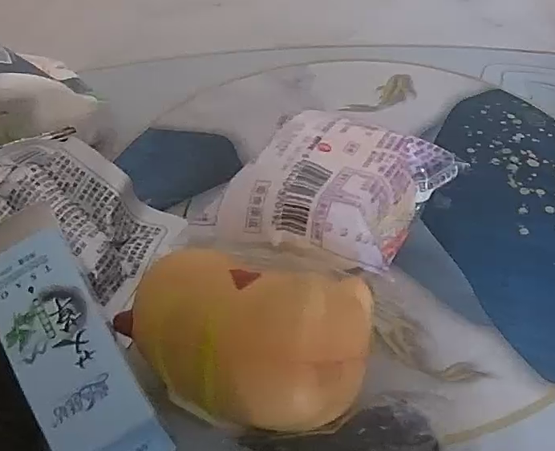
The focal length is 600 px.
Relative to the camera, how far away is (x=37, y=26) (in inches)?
18.77

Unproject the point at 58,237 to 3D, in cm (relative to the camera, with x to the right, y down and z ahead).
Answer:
(-6.8, 0.2, 17.8)

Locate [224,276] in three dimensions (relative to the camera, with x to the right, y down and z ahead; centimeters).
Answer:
(-1.4, 1.3, 16.0)

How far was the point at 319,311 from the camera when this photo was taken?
0.145 meters

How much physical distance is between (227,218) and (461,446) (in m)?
0.104

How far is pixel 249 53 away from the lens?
0.371m

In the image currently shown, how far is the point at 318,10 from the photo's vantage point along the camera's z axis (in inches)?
16.40

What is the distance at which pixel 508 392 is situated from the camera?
17.7 centimetres

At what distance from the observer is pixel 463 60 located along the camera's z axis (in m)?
0.346

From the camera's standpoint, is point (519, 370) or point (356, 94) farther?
point (356, 94)

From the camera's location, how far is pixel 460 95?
1.031 feet

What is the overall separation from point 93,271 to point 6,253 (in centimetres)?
4.5

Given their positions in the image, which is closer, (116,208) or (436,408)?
(436,408)

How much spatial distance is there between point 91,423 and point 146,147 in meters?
0.179

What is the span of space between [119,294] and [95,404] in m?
0.071

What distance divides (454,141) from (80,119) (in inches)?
7.07

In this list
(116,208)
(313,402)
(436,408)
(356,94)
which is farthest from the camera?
(356,94)

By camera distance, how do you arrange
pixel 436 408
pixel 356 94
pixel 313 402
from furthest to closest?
1. pixel 356 94
2. pixel 436 408
3. pixel 313 402

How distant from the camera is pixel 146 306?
0.550 ft

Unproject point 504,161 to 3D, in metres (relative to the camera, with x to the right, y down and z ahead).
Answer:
(0.105, -0.033, 0.268)

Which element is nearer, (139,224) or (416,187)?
(416,187)

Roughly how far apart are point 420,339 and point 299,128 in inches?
3.36

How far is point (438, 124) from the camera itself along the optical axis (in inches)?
11.54
